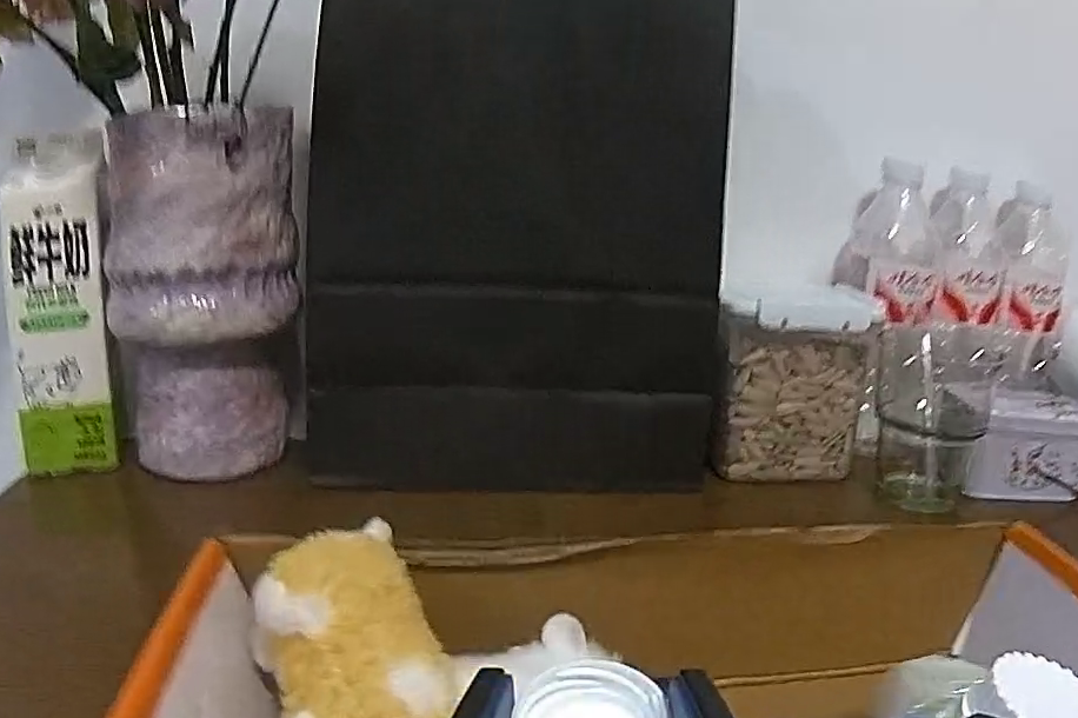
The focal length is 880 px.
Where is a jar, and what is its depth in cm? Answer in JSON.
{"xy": [791, 394], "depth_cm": 56.5}
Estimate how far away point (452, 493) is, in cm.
54.7
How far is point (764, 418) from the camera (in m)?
0.570
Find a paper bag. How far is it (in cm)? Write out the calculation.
Position in the image: (520, 230)
Opposite edges: (305, 222), (721, 239)
Apparent size = √((721 − 305)² + (239 − 222)²) = 416 px
Physical size ≈ 25.3 cm
Distance = focal length × physical size ÷ apparent size = 880 × 25.3 ÷ 416 = 53.5 cm
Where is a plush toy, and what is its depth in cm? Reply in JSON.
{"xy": [355, 642], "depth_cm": 25.5}
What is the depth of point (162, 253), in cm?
47.3
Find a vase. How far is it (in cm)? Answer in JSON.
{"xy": [203, 300], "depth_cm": 49.0}
